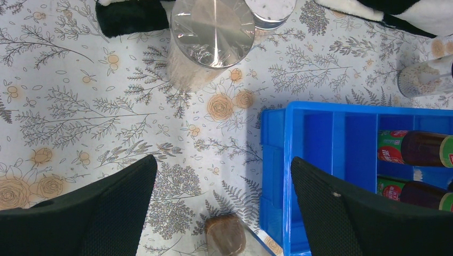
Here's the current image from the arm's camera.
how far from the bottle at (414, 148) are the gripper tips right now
12.2 inches

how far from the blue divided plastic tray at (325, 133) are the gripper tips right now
9.4 inches

